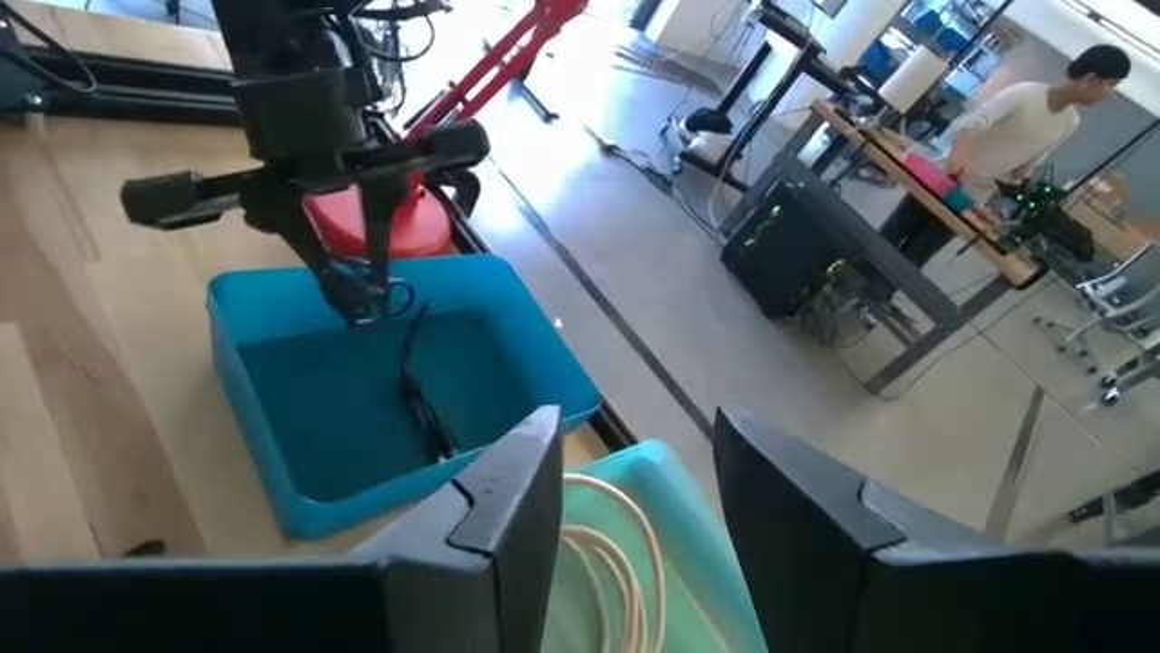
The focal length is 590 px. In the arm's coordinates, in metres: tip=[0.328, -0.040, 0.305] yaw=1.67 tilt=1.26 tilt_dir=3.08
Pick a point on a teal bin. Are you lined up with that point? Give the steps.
Teal bin: at (309, 370)
Where the gripper would land, going straight down: below the image
Error right in the image ≈ -0.102 m
Error up in the image ≈ 0.256 m
Image right, in the arm's axes = (cos(yaw), sin(yaw)) = (cos(1.67), sin(1.67)) = (-0.099, 0.995)
Image up, in the arm's axes = (-sin(yaw), cos(yaw)) = (-0.995, -0.099)
Move = error right × image right + error up × image up = -0.102 × (-0.099, 0.995) + 0.256 × (-0.995, -0.099) = (-0.245, -0.127) m
Target = tip + move = (0.328, -0.040) + (-0.245, -0.127) = (0.083, -0.167) m
Length of the move = √((-0.245)² + (-0.127)²) = 0.276 m
Lined up (within 0.02 m)? 0.276 ≥ 0.02, so no
